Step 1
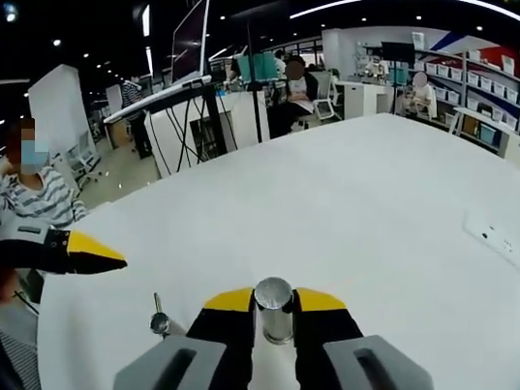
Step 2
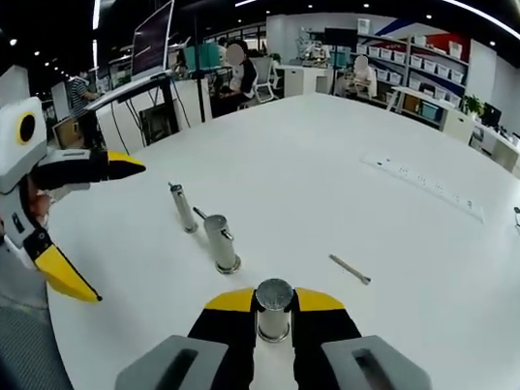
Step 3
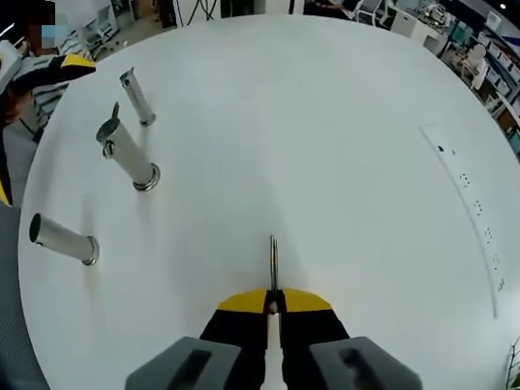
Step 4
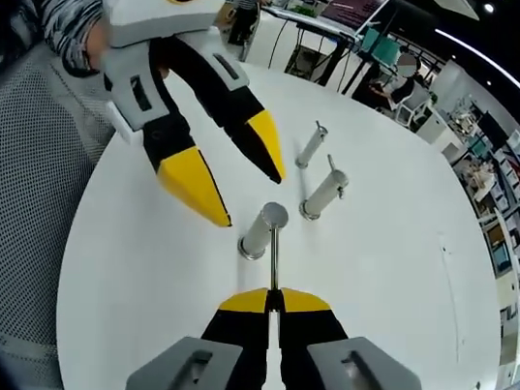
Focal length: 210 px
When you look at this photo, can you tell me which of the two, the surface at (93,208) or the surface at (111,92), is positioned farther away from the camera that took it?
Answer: the surface at (93,208)
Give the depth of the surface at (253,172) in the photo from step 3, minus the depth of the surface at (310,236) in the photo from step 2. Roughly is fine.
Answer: -7 cm
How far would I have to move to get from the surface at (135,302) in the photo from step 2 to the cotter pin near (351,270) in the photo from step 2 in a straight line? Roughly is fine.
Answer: 22 cm
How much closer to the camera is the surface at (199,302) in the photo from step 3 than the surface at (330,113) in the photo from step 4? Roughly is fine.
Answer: 29 cm
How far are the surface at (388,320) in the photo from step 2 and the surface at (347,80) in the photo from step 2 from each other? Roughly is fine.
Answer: 415 cm
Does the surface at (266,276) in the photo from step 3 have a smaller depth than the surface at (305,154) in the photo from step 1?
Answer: yes
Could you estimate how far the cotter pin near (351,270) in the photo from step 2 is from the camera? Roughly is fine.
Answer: 19 cm
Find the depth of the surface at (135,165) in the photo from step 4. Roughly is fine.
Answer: 20 cm
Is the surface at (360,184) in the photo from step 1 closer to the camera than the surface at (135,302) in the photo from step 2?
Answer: no
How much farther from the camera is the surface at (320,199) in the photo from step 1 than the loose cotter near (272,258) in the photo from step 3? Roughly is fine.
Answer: 14 cm
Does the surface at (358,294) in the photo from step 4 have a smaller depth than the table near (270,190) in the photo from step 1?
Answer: yes
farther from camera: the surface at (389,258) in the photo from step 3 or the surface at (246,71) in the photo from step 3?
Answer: the surface at (246,71) in the photo from step 3
